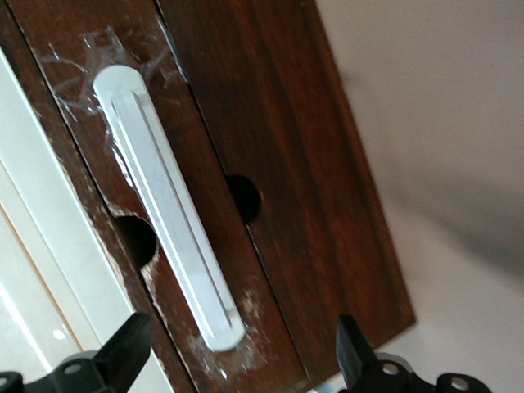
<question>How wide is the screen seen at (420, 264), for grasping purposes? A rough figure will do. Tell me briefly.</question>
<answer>This image doesn't seem to have a screen in it.</answer>
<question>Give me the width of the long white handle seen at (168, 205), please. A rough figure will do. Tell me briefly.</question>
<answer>I'd say 0.03 metres.</answer>
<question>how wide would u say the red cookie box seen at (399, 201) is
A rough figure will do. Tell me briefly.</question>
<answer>No red cookie box in view, so I can't say.</answer>
